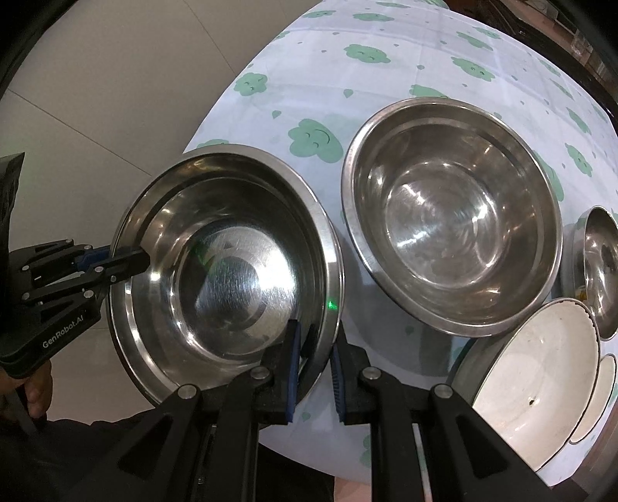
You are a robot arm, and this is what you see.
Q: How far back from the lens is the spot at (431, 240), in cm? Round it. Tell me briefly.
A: About 18 centimeters.
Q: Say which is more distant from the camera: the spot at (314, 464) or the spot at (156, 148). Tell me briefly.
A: The spot at (156, 148).
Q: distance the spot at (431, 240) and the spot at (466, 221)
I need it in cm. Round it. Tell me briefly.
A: approx 4 centimeters
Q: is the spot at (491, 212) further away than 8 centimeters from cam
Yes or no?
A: yes
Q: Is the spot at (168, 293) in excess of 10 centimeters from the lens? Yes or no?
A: yes
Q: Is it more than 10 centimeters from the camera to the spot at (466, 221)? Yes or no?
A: yes
